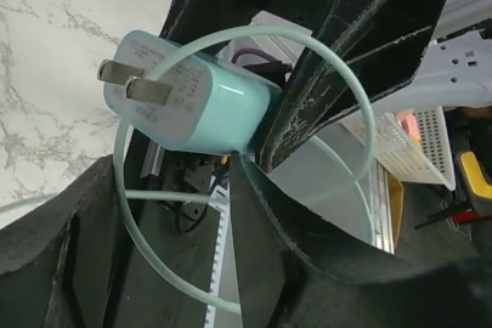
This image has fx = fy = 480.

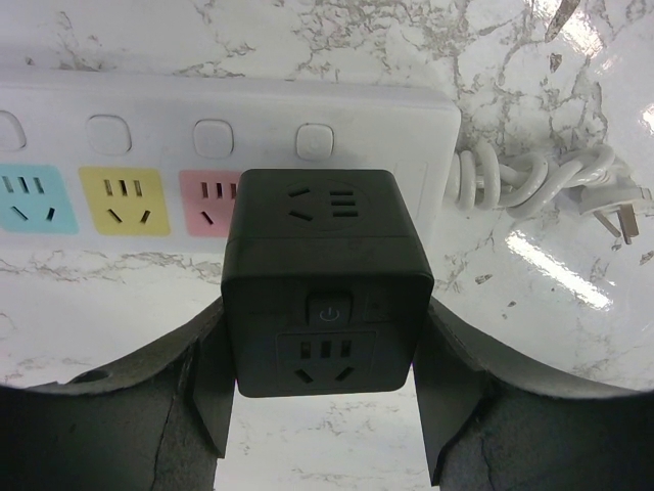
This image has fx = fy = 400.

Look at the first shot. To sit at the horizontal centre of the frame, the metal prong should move right.
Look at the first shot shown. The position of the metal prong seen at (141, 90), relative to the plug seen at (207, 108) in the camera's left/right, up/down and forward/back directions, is 1.8 cm to the left, 0.5 cm up and 0.2 cm forward.
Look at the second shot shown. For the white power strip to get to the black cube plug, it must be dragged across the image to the right.
